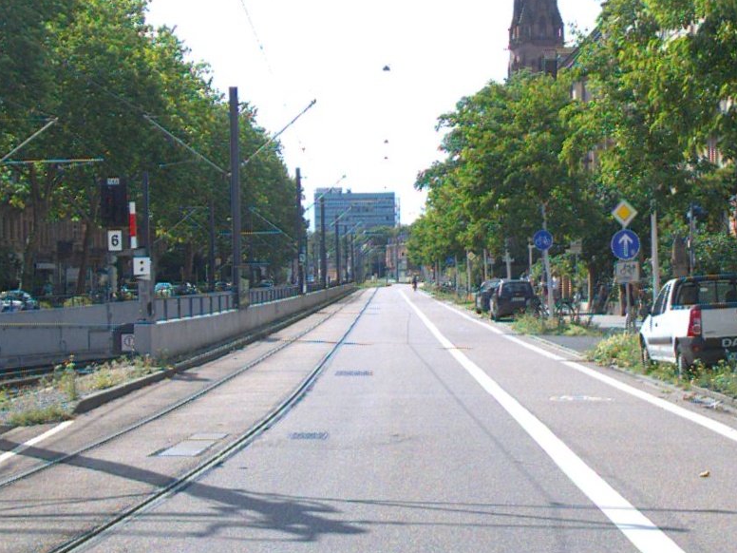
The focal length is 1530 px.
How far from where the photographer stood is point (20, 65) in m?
62.3

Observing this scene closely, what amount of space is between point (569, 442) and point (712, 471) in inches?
97.4

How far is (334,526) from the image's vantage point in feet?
31.6

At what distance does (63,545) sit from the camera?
892 centimetres

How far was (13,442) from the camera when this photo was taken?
15.6m

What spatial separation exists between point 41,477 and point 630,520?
5.07 metres

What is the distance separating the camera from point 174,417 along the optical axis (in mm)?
17717

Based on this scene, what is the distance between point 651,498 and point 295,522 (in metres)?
2.68

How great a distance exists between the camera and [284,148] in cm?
4573

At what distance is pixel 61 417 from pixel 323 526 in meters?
8.86

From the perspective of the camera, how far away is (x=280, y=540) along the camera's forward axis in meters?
9.26

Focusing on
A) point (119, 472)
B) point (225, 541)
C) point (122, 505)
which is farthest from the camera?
point (119, 472)

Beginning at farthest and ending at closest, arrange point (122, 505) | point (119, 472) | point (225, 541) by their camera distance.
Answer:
point (119, 472) → point (122, 505) → point (225, 541)

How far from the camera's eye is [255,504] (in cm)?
1056

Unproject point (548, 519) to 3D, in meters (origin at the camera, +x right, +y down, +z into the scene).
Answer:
(1.17, 1.50, 9.94)

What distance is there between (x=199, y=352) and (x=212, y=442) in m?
18.6

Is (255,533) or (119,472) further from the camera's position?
(119,472)

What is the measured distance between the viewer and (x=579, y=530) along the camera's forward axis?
30.7 ft

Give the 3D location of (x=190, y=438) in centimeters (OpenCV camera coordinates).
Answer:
(-175, 152, 1515)

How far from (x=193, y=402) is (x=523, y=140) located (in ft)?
99.5

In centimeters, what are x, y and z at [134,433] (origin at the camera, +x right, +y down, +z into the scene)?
(-242, 155, 1589)

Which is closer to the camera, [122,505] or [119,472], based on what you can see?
[122,505]

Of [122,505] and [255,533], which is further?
[122,505]
